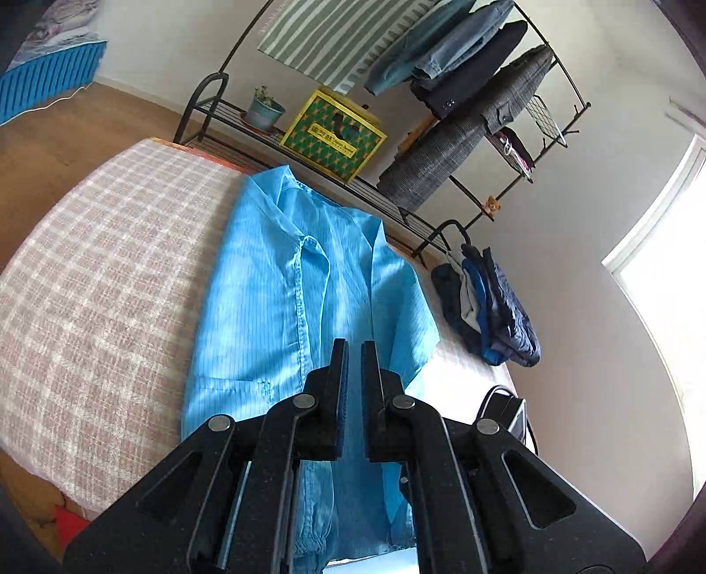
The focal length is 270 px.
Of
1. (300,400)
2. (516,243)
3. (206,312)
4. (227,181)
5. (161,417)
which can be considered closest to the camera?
(300,400)

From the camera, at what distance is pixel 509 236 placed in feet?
5.13

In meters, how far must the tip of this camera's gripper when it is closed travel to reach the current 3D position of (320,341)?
0.25

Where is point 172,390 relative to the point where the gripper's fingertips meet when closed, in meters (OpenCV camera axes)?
(-0.184, 0.077, 0.083)

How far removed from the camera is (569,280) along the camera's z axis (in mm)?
1128

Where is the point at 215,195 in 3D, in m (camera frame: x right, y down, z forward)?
(-0.259, -0.156, 0.446)

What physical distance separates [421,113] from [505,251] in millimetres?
1005

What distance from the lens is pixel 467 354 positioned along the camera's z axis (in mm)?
646

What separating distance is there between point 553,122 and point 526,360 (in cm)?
111.7

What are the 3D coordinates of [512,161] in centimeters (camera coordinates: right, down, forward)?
(78.9, -58.6, 109.9)

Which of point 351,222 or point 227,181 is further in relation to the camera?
point 351,222

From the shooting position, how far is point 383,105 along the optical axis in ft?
3.55

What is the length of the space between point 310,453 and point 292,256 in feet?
1.31

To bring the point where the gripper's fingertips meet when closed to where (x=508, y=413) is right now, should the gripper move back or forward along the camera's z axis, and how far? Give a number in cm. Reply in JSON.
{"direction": "forward", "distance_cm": 6.2}

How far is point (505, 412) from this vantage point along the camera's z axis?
0.628 ft

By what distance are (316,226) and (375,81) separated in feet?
1.86

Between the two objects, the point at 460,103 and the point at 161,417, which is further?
the point at 460,103

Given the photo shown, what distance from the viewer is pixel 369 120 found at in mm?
977

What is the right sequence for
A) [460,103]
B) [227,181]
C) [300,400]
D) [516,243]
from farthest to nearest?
[516,243] → [460,103] → [227,181] → [300,400]

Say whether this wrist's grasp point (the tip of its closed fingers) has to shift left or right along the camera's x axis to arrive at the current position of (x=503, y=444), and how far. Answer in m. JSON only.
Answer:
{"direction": "right", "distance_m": 0.041}

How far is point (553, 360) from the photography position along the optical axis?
1.06 m

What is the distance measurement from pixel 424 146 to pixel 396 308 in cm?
73.3

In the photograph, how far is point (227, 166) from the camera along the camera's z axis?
536mm

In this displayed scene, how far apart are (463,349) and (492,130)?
0.79m

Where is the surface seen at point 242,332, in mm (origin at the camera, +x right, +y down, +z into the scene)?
(-136, 64, 308)

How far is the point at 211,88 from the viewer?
1.03 meters

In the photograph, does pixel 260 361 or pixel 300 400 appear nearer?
pixel 300 400
